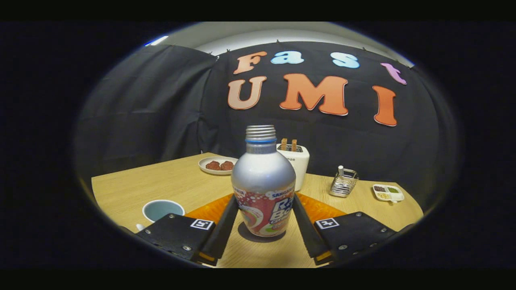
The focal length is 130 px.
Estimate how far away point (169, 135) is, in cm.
73.2
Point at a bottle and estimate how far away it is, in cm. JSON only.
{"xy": [263, 183], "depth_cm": 10.3}
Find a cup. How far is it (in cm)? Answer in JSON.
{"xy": [163, 209], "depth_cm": 18.1}
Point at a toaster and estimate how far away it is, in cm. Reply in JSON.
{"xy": [296, 161], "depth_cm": 40.2}
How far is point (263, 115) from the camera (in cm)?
76.8
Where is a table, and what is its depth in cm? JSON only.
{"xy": [169, 183], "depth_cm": 37.7}
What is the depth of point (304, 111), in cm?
65.9
